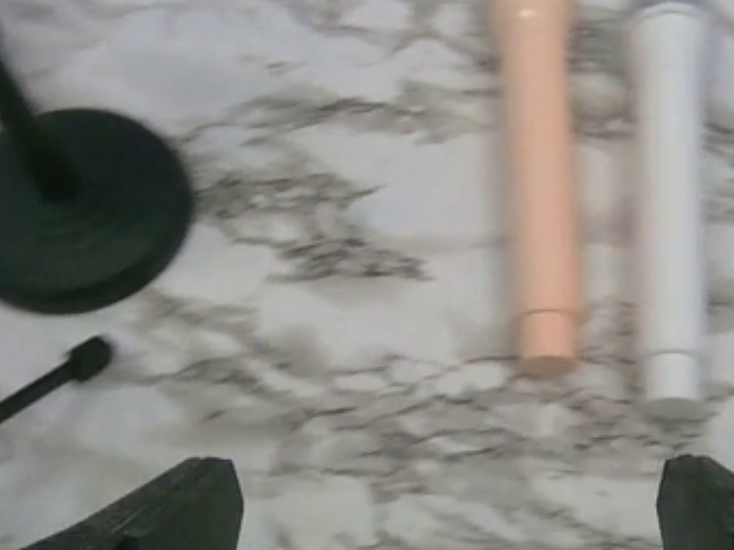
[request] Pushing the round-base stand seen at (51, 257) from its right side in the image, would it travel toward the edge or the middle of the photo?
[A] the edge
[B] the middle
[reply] A
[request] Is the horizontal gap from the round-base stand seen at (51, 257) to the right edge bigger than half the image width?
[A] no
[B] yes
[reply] B
